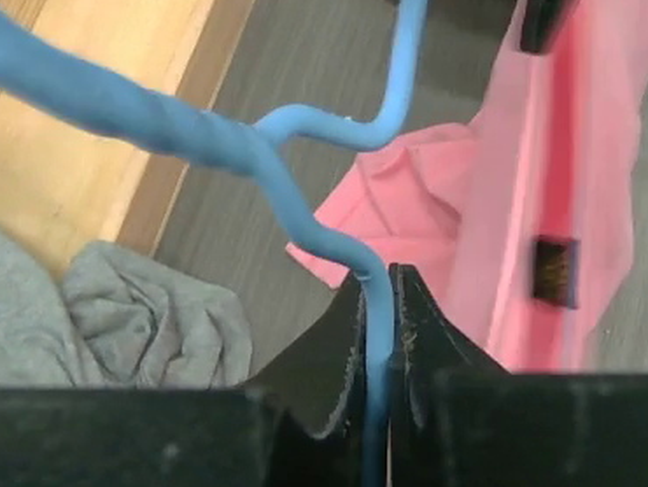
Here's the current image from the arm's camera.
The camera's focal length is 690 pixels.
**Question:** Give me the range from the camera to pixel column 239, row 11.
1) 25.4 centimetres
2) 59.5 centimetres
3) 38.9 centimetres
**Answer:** 2

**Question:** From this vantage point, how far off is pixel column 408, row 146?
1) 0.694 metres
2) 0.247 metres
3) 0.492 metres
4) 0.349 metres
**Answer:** 3

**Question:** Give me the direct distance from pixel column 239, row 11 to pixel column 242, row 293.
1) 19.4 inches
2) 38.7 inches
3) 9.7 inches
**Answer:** 3

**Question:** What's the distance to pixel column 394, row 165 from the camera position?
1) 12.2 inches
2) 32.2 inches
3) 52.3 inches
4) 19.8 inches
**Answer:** 4

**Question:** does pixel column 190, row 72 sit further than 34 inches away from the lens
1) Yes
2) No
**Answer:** 2

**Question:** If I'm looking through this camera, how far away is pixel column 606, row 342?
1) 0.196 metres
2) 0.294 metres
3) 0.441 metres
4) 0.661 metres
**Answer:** 3

